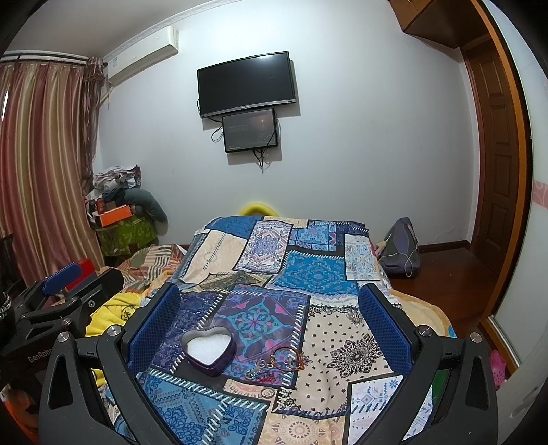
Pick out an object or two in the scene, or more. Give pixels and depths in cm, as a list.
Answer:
- bed [308, 260]: 76.7 cm

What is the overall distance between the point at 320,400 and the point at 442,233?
6.526 ft

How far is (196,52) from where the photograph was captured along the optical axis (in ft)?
4.211

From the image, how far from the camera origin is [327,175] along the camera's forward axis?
1.499 m

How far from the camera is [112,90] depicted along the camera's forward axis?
146.6cm

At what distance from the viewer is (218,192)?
167.8 centimetres

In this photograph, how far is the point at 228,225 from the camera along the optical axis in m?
0.946

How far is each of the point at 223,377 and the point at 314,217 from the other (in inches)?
57.09

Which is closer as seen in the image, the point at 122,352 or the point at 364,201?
the point at 122,352

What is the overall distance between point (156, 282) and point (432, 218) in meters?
2.040

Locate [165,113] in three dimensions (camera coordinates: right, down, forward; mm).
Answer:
(-892, -996, 1507)

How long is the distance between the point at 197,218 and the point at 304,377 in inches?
65.84

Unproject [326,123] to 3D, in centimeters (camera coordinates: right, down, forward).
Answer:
(43.0, -75.2, 136.9)

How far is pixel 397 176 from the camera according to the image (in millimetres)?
1400

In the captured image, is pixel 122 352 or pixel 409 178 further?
pixel 409 178

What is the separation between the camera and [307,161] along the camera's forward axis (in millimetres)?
1490

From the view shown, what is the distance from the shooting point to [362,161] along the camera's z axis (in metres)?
1.416
